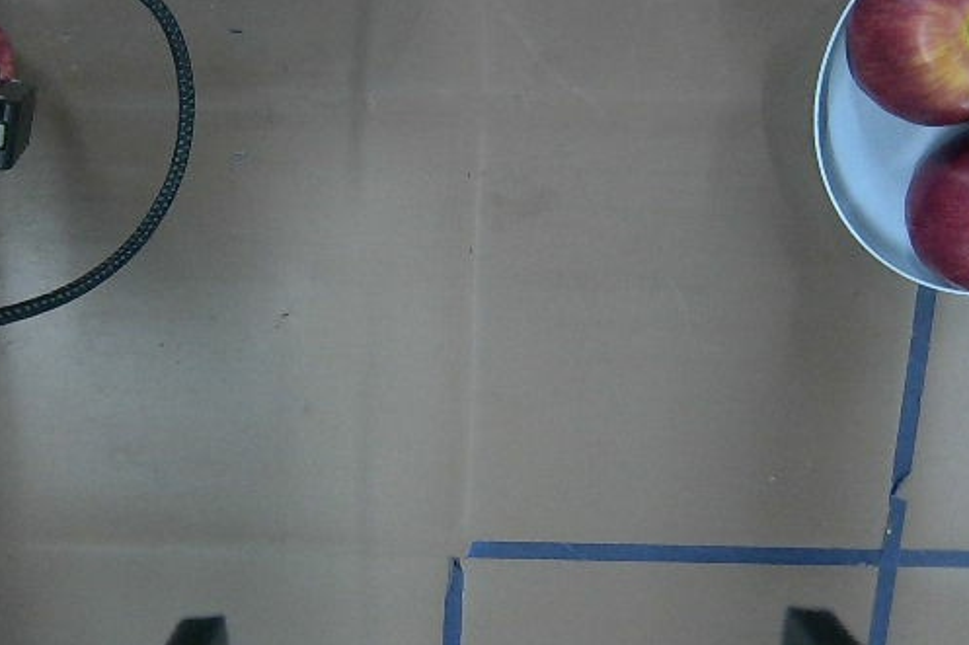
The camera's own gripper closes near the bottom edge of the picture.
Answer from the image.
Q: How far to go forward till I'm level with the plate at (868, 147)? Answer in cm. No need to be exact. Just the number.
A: 29
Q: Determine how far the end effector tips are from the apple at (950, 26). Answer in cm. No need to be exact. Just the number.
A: 33
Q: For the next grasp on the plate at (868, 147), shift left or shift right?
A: right
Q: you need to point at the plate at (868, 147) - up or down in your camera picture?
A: up
